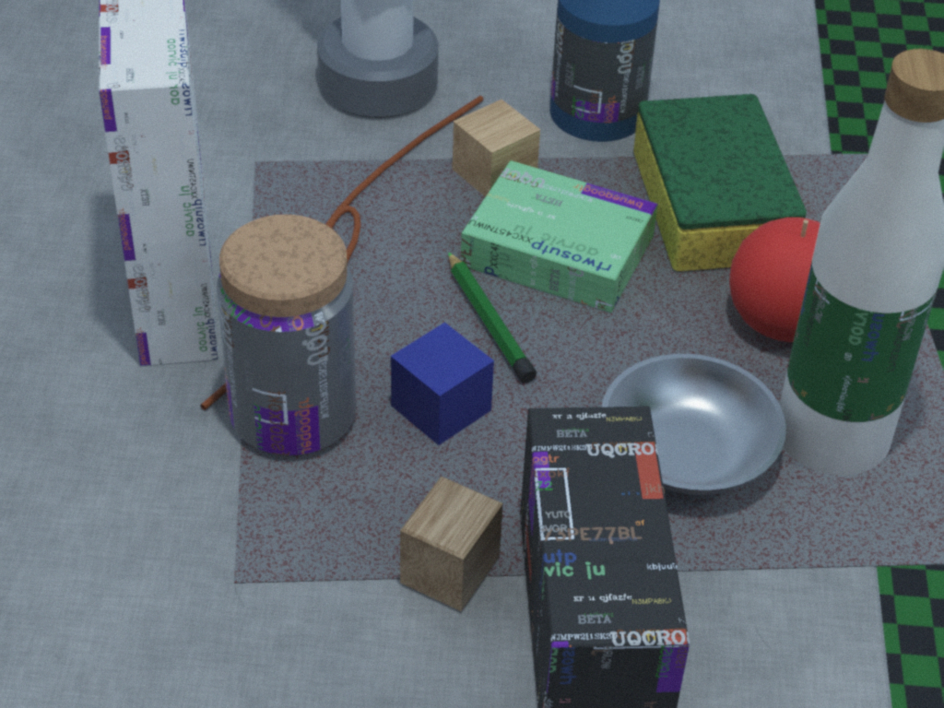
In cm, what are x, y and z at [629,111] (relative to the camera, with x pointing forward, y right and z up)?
(107.0, 9.6, 14.9)

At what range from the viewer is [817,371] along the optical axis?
85.3 cm

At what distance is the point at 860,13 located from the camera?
274.4 centimetres

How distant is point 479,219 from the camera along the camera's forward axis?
0.985 metres

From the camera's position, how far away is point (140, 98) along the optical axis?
2.660 ft

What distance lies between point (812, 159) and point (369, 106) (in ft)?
0.902

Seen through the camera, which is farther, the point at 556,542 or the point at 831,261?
the point at 831,261

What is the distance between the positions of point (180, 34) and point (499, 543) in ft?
0.944

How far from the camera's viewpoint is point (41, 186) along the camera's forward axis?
103.6cm

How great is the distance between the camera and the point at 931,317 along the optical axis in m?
2.259

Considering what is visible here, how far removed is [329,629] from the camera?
81.7 centimetres

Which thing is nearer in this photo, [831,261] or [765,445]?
[831,261]

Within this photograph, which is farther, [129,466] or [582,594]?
[129,466]

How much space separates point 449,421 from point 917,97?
289mm

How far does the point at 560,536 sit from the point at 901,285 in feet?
0.645

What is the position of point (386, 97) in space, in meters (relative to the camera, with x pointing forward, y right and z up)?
(1.076, -0.052, 0.158)

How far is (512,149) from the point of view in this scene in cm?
102.2
